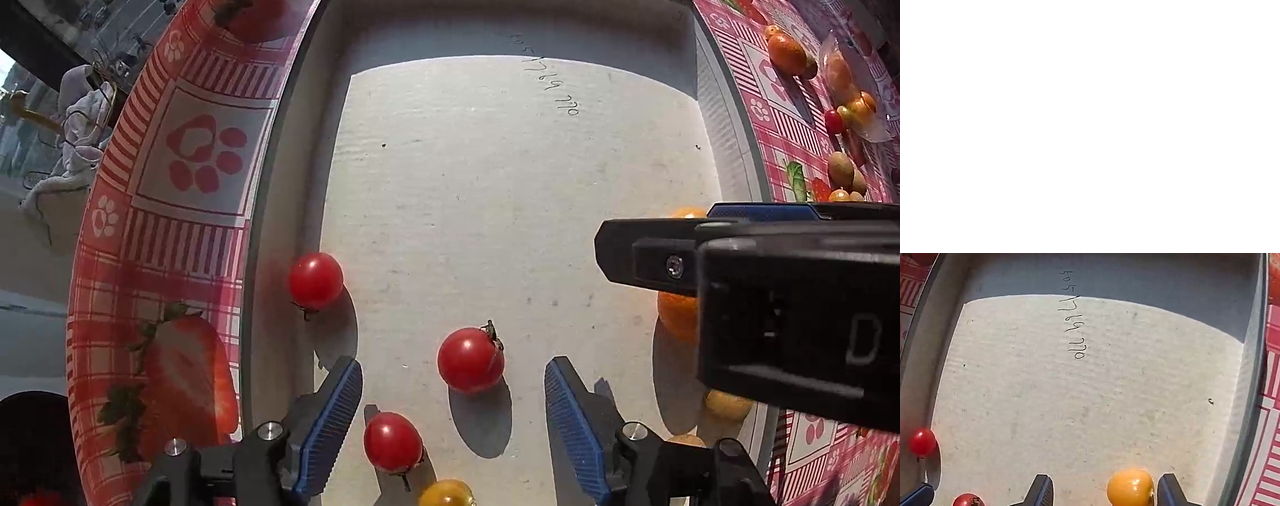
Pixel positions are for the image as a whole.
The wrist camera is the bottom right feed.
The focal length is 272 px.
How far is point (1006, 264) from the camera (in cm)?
16.4
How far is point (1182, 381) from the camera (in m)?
0.129
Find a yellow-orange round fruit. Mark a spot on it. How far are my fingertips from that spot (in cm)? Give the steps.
Where the fingertips would meet: pixel (1107, 487), depth ≈ 12.9 cm
Yellow-orange round fruit: pixel (1131, 491), depth ≈ 12.1 cm
Forward = object depth - fingertip depth = 12.1 - 12.9 = -0.8 cm
Right of the fingertips ≈ 1.1 cm
Down from the fingertips ≈ -0.1 cm
Straight-line distance = √(forward² + right² + down²) = √((-0.8)² + 1.1² + (-0.1)²) = 1.4 cm
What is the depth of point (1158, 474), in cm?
13.0
